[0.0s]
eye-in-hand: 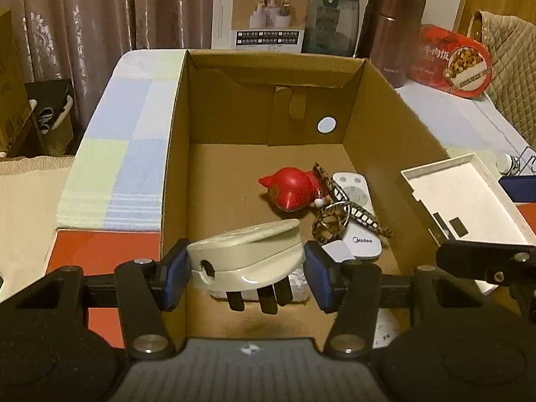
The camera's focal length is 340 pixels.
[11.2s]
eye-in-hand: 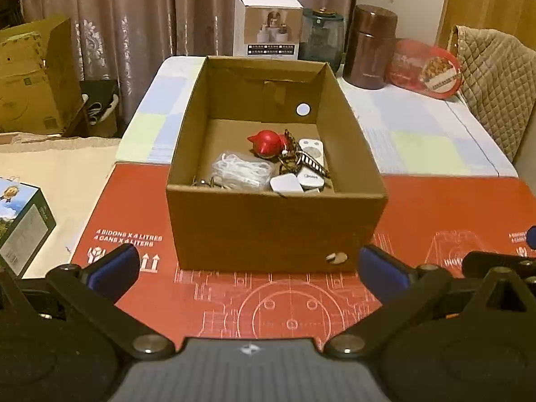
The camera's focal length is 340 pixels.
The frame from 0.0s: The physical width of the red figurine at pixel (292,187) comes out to 0.056 metres.
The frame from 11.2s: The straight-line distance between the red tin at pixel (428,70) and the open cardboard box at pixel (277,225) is 0.682 metres.
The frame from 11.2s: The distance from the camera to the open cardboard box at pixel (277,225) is 0.324 metres.
